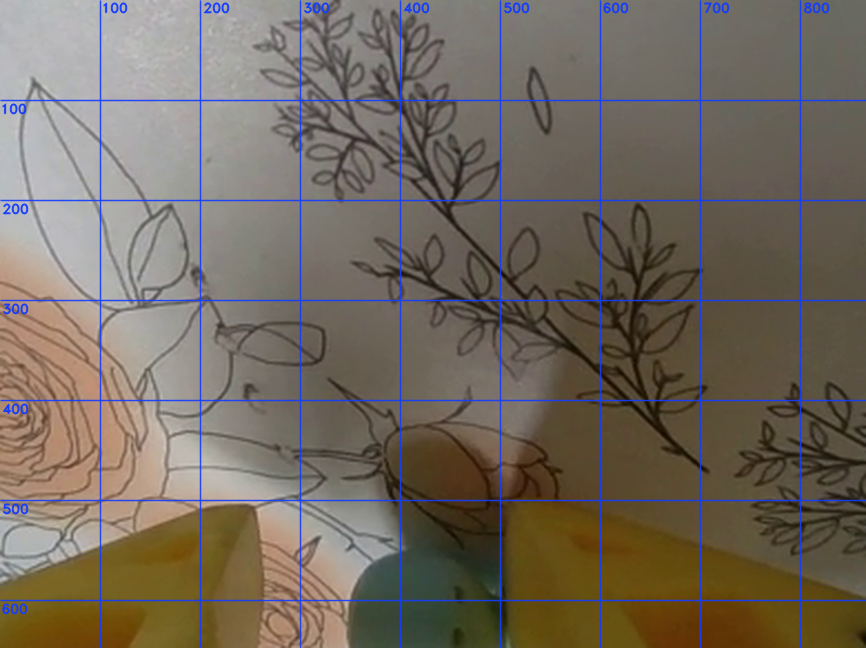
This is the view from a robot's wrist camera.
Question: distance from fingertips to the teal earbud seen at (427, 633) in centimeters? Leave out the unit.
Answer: 1.0

